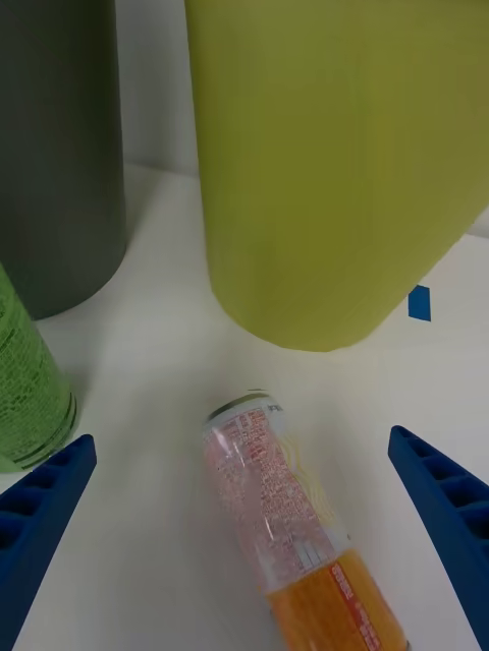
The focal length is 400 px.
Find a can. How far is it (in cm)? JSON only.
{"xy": [290, 509], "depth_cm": 18.4}
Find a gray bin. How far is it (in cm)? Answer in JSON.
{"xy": [56, 154], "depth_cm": 19.9}
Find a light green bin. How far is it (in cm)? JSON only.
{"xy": [337, 164], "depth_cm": 16.0}
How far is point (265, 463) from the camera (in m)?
0.20
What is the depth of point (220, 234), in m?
0.24
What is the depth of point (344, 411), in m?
0.27
